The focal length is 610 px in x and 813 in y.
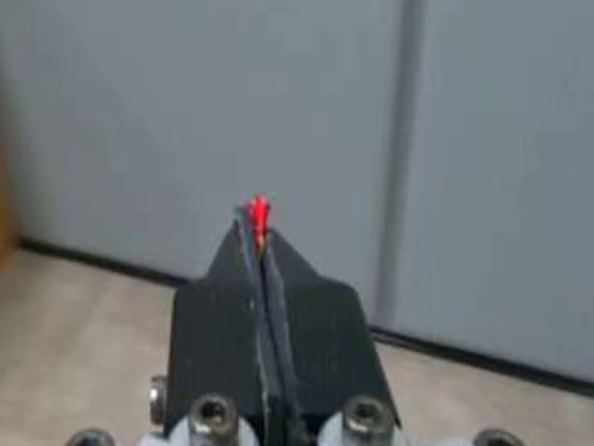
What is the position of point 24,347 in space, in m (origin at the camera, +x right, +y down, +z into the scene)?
(-0.359, 0.122, 0.747)

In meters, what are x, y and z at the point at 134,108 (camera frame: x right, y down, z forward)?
(-0.206, -0.108, 0.746)

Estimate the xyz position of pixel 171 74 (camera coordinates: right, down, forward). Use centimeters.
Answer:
(-15.1, -13.1, 71.3)

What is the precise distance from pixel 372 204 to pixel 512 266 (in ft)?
0.516

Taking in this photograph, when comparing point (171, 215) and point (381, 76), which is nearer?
point (381, 76)

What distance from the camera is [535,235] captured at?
67.3 centimetres

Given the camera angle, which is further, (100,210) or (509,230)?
(100,210)

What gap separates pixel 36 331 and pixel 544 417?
24.48 inches

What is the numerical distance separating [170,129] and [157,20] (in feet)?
0.335

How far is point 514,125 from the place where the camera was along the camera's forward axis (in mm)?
636

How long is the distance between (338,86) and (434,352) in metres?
0.273

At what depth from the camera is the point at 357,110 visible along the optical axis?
2.206 ft

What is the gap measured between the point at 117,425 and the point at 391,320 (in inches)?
13.56

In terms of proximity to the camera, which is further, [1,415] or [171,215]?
[171,215]

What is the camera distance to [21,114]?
796mm

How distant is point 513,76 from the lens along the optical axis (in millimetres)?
619

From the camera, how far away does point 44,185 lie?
83.8 cm

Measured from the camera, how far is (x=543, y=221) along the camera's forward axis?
0.666 m

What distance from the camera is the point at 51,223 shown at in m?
0.863

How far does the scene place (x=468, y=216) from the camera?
2.252 ft

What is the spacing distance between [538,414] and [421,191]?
0.224 m
